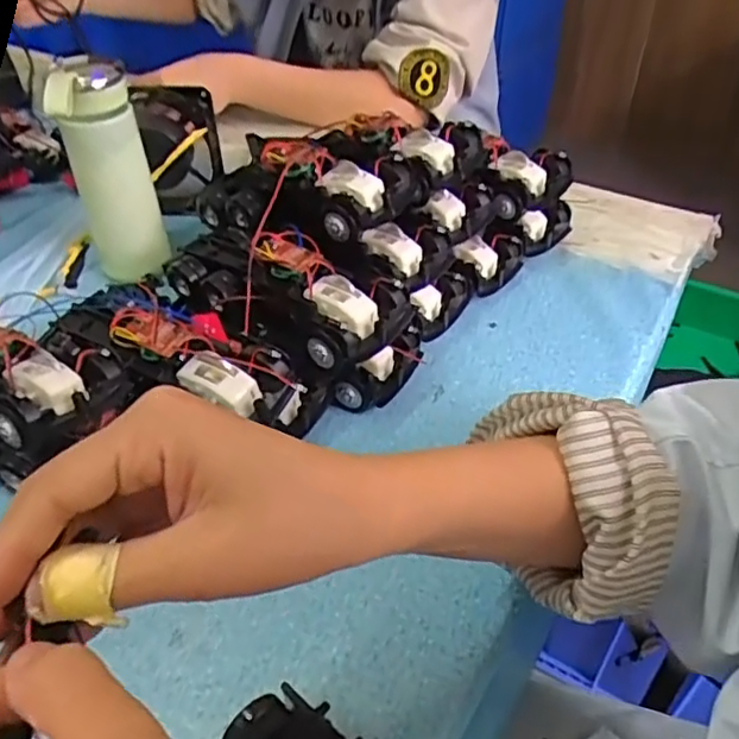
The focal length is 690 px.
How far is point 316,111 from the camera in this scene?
87.3 centimetres

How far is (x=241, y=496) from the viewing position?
20.6 centimetres

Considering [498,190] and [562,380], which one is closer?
[562,380]

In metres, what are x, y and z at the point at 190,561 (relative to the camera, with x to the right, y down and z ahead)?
(-0.053, 0.057, 0.203)

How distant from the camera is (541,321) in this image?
0.576 metres

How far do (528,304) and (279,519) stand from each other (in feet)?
1.413

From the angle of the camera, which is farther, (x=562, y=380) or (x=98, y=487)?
(x=562, y=380)

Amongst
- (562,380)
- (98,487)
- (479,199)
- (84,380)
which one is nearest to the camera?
(98,487)

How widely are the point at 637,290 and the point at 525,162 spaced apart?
153 millimetres

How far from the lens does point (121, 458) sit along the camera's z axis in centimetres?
19.8

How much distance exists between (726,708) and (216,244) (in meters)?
0.448

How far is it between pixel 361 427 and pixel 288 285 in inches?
4.40

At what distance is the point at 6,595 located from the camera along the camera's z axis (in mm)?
195

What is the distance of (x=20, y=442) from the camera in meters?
0.390

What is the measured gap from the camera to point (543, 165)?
617 mm

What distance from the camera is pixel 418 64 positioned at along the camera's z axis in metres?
0.843

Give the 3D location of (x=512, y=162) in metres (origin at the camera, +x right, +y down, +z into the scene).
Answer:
(0.130, -0.188, 0.622)

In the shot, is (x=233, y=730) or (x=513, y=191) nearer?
(x=233, y=730)

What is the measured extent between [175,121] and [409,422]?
41.7 cm

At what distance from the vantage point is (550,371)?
530 millimetres

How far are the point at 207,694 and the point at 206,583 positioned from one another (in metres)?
0.178

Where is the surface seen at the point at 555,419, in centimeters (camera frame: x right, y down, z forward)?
(8.0, 2.2, 29.5)

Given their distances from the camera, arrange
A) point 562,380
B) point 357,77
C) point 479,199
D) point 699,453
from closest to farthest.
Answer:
point 699,453 < point 562,380 < point 479,199 < point 357,77
